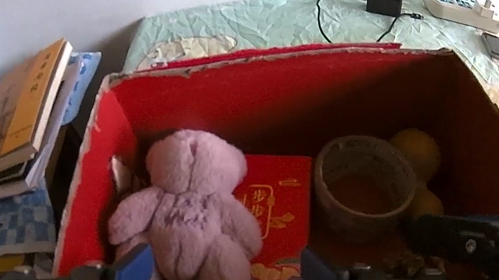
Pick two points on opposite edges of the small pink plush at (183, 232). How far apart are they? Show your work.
True size ≈ 9.9 cm
Edges: (108, 229), (260, 236)
Size in pixels = √((260 − 108)² + (236 − 229)²) = 152 px
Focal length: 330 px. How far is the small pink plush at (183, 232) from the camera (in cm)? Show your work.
Depth = focal length × true size ÷ size in pixels = 330 × 9.9 ÷ 152 = 21.5 cm
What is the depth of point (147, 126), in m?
0.282
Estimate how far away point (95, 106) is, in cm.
21.6
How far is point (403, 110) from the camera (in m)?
0.266
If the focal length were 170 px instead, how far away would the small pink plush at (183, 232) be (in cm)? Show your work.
Depth = focal length × true size ÷ size in pixels = 170 × 9.9 ÷ 152 = 11.1 cm
